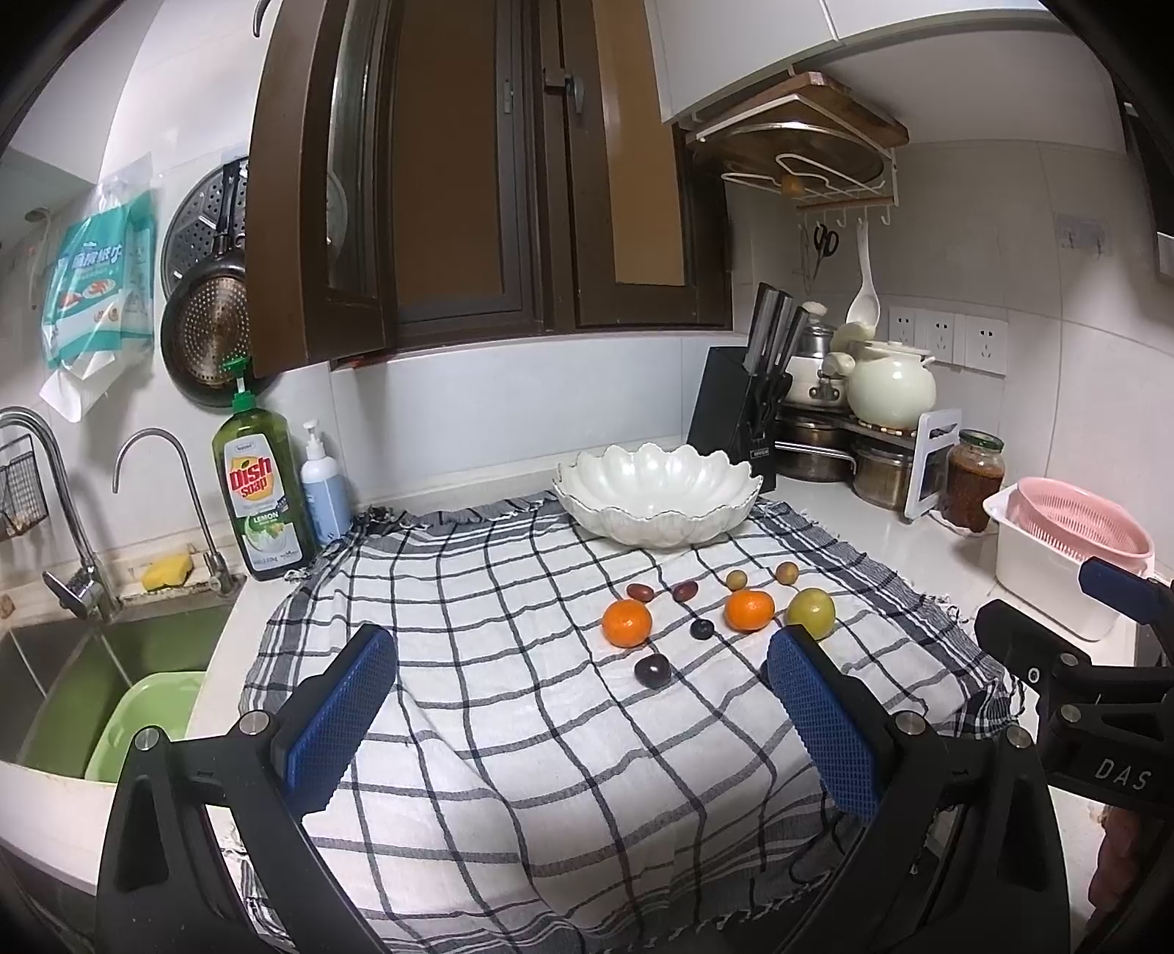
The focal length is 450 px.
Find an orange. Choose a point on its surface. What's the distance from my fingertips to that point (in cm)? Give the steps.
Where the fingertips would meet: at (581, 615), depth ~ 13.1 cm
Orange: at (625, 621), depth ~ 38.0 cm
Forward = object depth - fingertip depth = 38.0 - 13.1 = 24.9 cm
Right of the fingertips ~ 3.8 cm
Down from the fingertips ~ 7.1 cm
Straight-line distance = sqrt(forward**2 + right**2 + down**2) = sqrt(24.9**2 + 3.8**2 + 7.1**2) = 26.2 cm
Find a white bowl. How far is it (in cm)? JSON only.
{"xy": [654, 498], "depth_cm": 68.8}
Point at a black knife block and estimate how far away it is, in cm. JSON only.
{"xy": [723, 412], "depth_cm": 67.6}
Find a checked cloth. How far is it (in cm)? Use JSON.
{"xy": [523, 800], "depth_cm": 24.3}
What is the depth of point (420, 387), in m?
0.625
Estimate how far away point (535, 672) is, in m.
0.362
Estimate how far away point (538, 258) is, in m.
0.726
